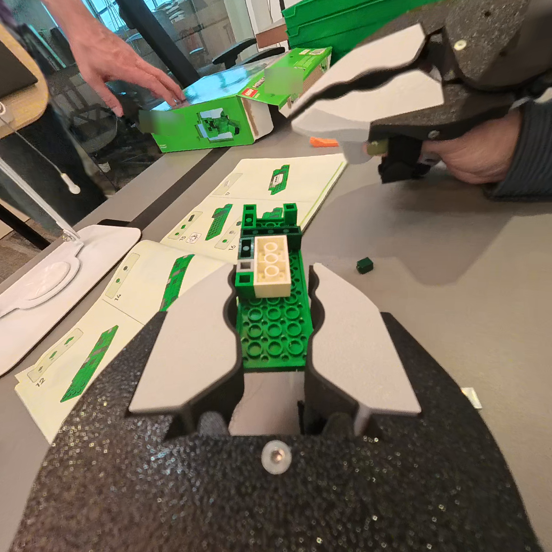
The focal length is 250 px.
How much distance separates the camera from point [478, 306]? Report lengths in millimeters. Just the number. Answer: 156
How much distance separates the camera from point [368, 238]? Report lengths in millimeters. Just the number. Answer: 221
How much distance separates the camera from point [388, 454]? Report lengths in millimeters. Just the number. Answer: 49
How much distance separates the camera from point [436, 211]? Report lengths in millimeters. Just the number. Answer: 219
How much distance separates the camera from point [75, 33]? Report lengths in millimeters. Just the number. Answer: 392
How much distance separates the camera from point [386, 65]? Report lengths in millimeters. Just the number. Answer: 164
